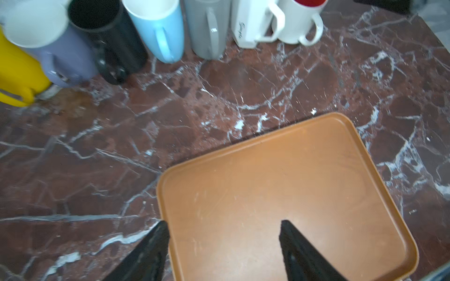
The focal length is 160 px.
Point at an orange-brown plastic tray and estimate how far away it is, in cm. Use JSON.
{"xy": [300, 174], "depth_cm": 28.8}
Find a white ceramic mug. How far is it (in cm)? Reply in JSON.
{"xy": [302, 11], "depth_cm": 29.2}
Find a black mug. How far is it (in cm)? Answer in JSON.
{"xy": [100, 18], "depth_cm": 27.2}
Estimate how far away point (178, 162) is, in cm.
28.2
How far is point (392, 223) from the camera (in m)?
0.275
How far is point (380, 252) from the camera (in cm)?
26.2
